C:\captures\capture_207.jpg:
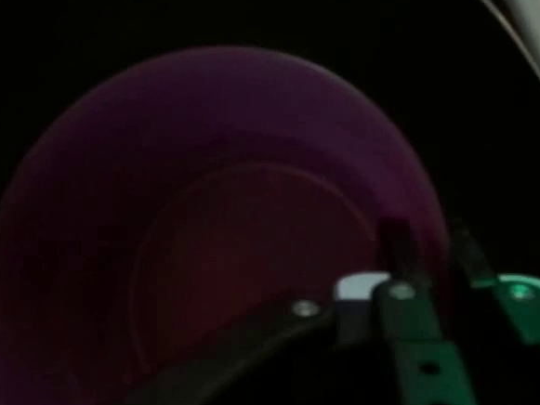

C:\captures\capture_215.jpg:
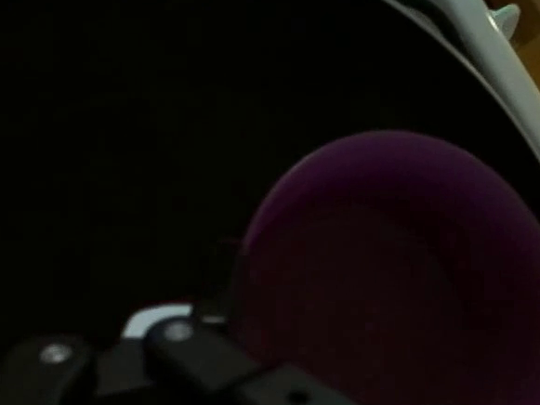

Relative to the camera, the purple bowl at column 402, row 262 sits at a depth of 21 cm.
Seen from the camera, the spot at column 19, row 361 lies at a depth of 11 cm.
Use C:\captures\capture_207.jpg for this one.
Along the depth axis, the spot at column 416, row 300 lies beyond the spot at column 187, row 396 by 3 cm.
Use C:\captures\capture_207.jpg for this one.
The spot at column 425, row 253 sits 16 cm from the camera.
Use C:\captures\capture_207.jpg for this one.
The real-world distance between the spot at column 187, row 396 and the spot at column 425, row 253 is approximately 8 cm.
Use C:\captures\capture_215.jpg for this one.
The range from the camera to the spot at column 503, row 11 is 38 cm.
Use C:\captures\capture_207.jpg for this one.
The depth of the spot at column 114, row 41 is 22 cm.
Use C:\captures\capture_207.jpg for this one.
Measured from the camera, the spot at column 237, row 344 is 11 cm away.
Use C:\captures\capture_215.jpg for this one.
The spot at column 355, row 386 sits 20 cm from the camera.
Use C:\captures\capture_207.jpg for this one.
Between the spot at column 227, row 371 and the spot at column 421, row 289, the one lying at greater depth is the spot at column 421, row 289.
